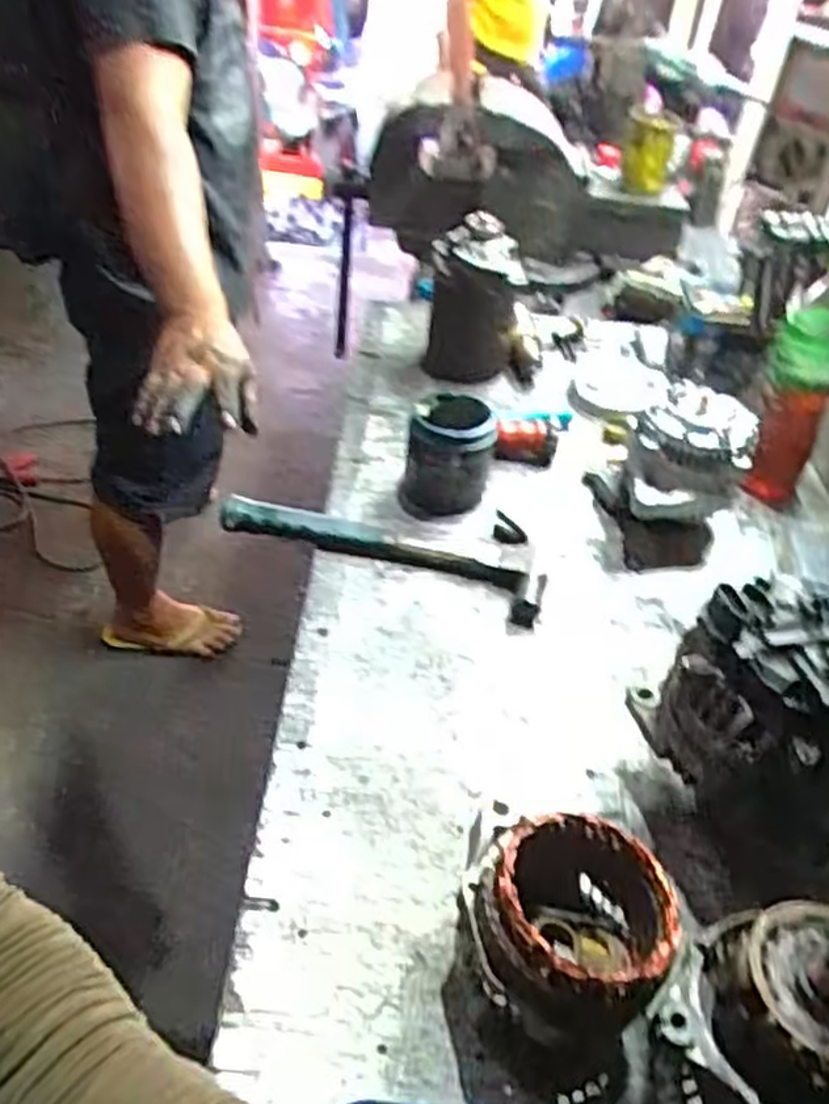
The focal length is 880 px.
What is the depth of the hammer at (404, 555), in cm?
88.4
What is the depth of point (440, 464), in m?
0.89
